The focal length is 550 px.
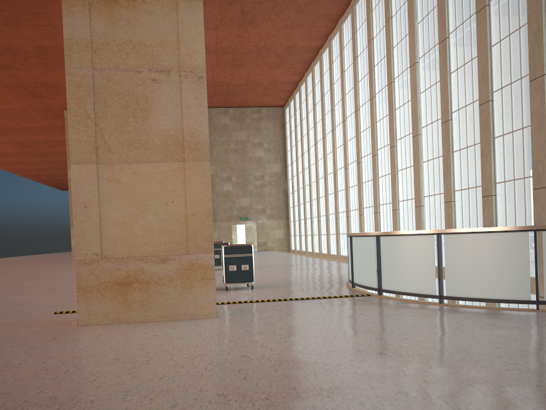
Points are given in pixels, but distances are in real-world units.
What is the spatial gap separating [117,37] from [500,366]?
1009cm

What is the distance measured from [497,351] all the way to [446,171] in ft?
57.7

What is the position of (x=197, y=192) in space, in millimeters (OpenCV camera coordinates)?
(-1697, -265, 12342)

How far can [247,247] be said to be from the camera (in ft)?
60.9

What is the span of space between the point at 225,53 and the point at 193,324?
39.4 meters

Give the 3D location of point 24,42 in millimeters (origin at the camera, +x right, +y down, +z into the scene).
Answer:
(-18928, -12349, 42912)

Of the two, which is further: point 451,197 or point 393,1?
point 393,1

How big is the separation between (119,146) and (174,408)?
772cm

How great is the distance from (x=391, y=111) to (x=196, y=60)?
20503mm

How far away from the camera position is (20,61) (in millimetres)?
47358

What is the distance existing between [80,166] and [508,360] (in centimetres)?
924

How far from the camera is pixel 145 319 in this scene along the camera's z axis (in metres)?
12.0

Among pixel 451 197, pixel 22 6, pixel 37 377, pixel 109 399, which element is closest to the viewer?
pixel 109 399

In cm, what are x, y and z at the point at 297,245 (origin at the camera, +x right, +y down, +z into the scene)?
(276, 459, 6271)

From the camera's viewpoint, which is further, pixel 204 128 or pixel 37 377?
pixel 204 128

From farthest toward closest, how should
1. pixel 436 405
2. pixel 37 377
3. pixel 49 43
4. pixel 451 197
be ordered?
pixel 49 43, pixel 451 197, pixel 37 377, pixel 436 405

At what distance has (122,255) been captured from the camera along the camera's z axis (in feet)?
39.6

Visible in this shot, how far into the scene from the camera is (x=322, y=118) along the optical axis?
157 ft

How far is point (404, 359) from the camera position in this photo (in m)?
7.48

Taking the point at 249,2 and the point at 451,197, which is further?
the point at 249,2

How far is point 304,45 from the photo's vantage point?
46.5 metres

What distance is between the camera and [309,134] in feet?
176

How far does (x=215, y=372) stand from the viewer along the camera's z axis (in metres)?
7.17
